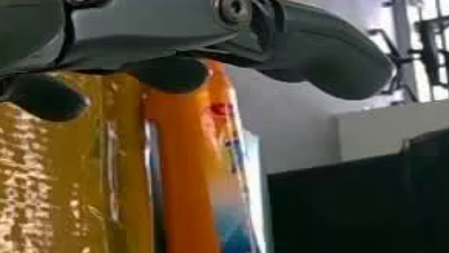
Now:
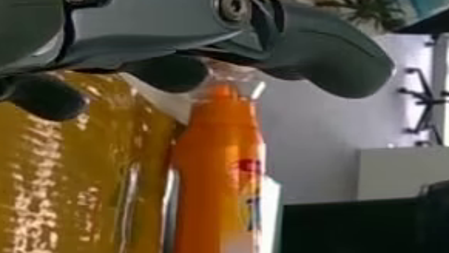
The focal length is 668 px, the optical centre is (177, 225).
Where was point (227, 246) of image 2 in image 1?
[214, 190]
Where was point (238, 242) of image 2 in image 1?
[224, 186]
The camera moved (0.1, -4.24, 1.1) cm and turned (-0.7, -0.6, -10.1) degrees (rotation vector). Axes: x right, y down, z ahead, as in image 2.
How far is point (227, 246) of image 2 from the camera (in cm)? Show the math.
Same point in image 1: (214, 190)
Lens distortion: small
Without the rotation = (214, 190) rotated by (0.7, 0.6, 10.1) degrees = (227, 189)
Shift in y = 189 - 246 = -57 px
Pixels from centre = 189 - 225 = -36 px
Depth = (focal length × move down - pixels from centre × move ahead) / shift = (668 × (-4.24) - (-36) × 1.1) / (-57) = (-2832.32 - (-39.6)) / (-57) = -2792.72 / (-57) = 49.0 cm
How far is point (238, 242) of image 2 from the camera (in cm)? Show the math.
Same point in image 1: (224, 186)
Lens distortion: small
Without the rotation = (224, 186) rotated by (0.7, 0.6, 10.1) degrees = (238, 187)
Shift in y = 187 - 242 = -55 px
Pixels from centre = 187 - 225 = -38 px
Depth = (focal length × move down - pixels from centre × move ahead) / shift = (668 × (-4.24) - (-38) × 1.1) / (-55) = (-2832.32 - (-41.8)) / (-55) = -2790.52 / (-55) = 50.7 cm
